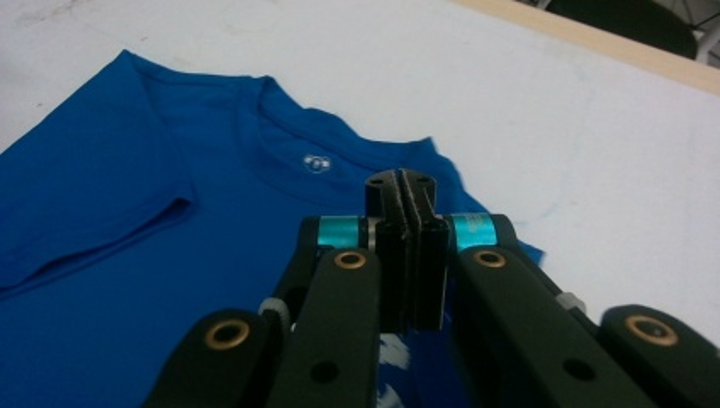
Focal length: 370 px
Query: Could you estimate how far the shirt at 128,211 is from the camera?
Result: Approx. 20.1 centimeters.
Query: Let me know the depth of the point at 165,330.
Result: Approx. 16.8 centimeters.
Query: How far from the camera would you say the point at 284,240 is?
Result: Approx. 19.6 centimeters.
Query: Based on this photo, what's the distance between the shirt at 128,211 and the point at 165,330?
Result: Approx. 7.3 centimeters.
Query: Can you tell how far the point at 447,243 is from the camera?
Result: Approx. 8.5 centimeters.
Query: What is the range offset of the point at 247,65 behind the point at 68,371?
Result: Approx. 11.9 centimeters.
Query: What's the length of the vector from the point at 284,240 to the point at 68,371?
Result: Approx. 10.7 centimeters.
